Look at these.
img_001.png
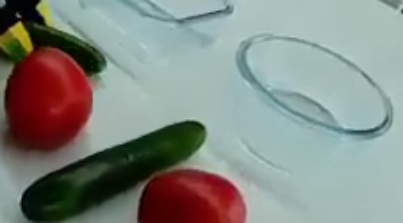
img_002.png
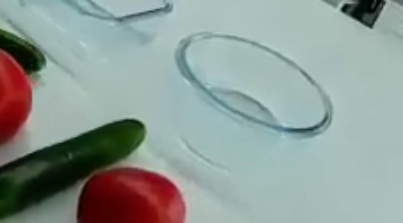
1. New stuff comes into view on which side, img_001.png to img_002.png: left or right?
right
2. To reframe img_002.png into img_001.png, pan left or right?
left
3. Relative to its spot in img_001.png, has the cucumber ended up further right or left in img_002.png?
left
